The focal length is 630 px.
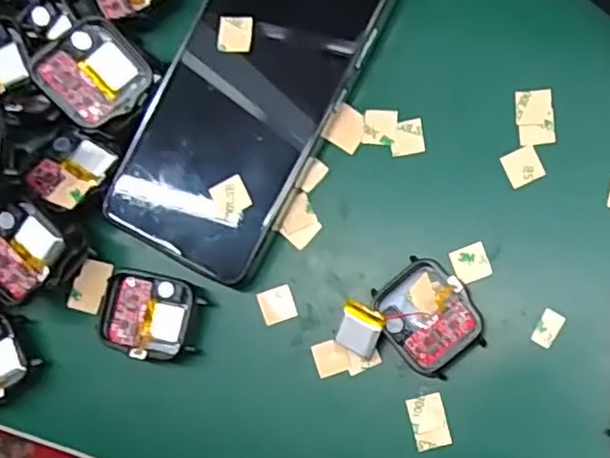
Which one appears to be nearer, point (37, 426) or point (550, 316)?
point (550, 316)

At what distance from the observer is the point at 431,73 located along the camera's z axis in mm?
295

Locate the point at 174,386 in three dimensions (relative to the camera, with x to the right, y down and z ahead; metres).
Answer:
(-0.058, 0.073, 0.301)

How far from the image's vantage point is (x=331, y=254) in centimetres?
29.5

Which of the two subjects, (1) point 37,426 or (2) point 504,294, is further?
(1) point 37,426

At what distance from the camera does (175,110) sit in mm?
324

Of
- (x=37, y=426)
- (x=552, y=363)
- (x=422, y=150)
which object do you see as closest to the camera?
(x=552, y=363)

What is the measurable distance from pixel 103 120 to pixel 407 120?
13.7 cm

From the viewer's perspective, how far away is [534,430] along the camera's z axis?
24.9 centimetres

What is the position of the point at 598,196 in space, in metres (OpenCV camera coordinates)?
(0.126, -0.015, 0.261)

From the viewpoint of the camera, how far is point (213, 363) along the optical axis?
0.30m

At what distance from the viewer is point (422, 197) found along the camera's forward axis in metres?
0.28

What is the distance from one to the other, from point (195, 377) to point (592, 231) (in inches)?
7.50

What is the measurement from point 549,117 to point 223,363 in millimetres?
184

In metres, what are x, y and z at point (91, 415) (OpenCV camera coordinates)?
(-0.100, 0.090, 0.317)

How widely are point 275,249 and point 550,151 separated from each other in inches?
5.16

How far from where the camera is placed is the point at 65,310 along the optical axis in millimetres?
330

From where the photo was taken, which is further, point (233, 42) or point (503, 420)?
point (233, 42)

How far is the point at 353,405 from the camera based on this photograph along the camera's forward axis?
0.28 meters

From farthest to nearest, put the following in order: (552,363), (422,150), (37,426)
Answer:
(37,426) → (422,150) → (552,363)

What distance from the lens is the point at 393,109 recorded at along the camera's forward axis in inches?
11.77

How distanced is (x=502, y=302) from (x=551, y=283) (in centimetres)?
2.3

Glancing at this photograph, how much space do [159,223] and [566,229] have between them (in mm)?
183
